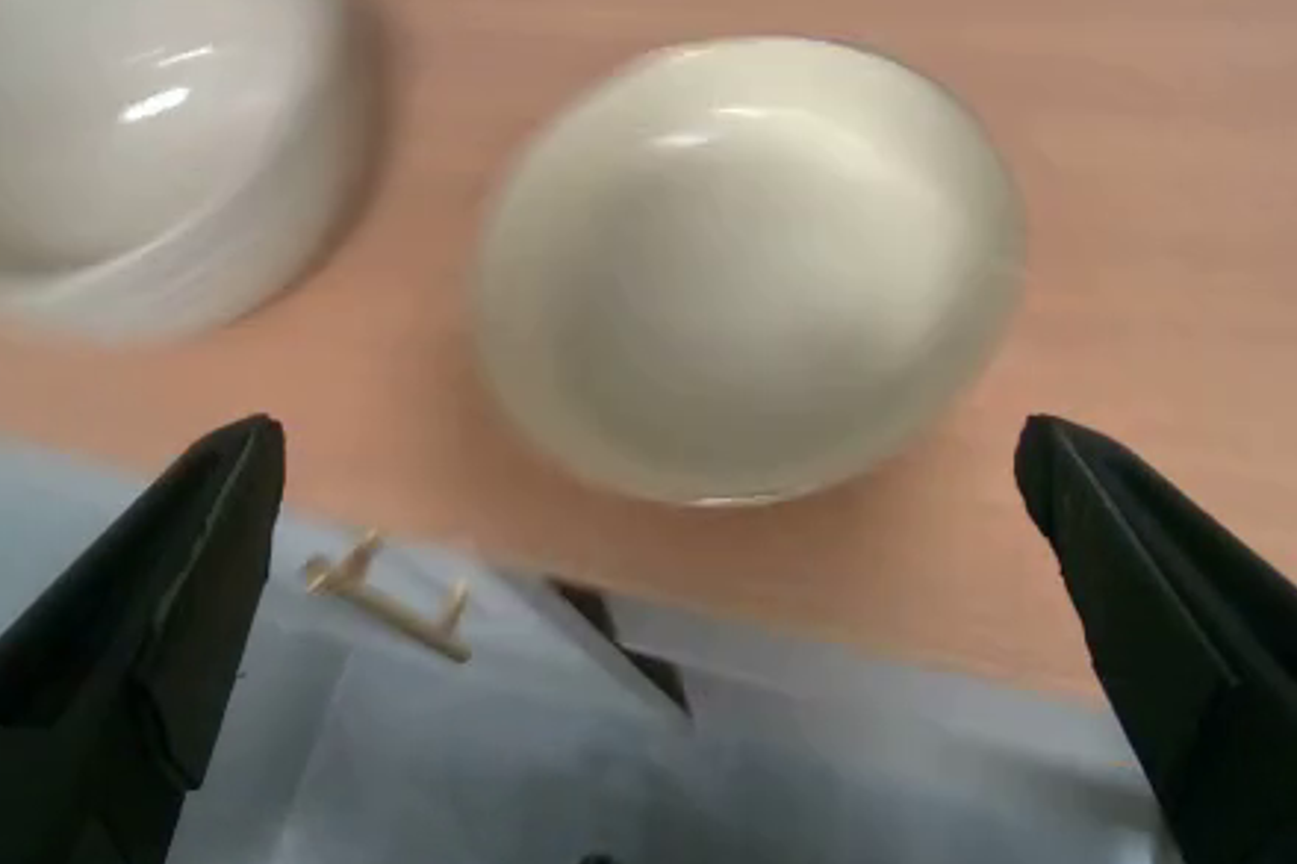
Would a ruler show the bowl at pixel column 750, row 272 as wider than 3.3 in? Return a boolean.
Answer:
True
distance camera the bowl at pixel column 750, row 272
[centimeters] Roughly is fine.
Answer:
29
